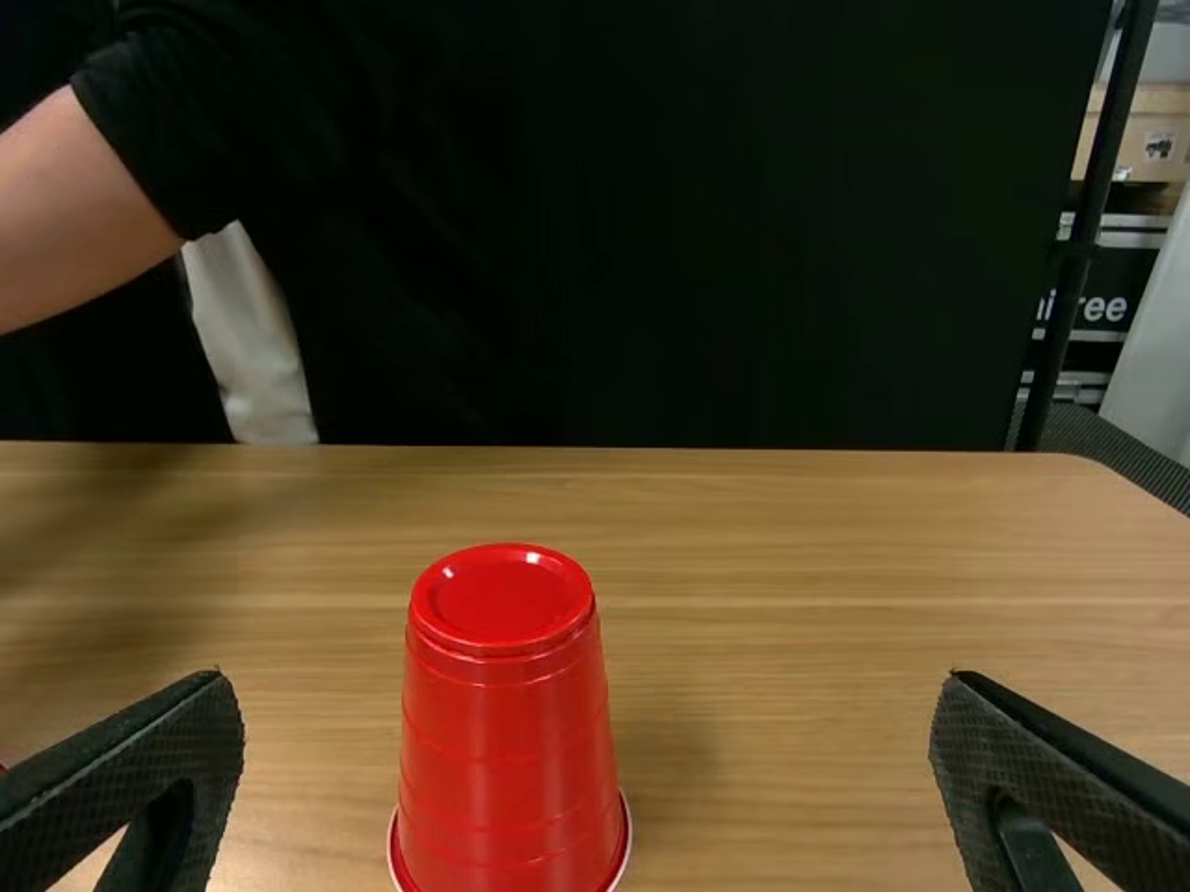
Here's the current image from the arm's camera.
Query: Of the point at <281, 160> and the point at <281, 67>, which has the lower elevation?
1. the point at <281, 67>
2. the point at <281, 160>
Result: 2
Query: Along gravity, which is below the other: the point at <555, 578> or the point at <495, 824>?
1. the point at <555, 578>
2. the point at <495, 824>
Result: 2
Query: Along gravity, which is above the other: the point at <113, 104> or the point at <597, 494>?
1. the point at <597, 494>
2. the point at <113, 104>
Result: 2
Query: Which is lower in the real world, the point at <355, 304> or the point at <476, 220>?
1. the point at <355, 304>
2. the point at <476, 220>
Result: 1
